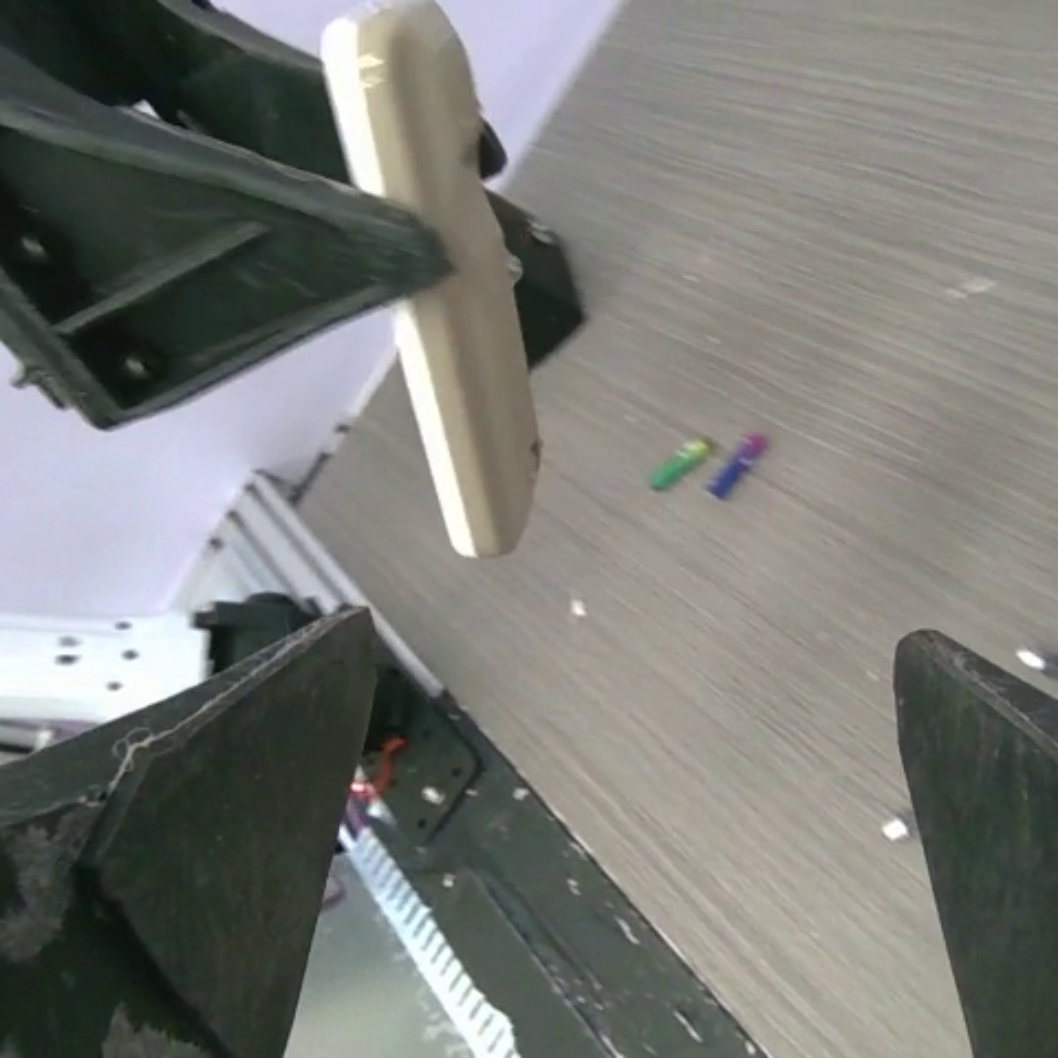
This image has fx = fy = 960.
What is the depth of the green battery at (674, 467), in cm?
57.9
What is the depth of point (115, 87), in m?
0.236
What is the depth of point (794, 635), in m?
0.505
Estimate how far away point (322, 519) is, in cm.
77.6
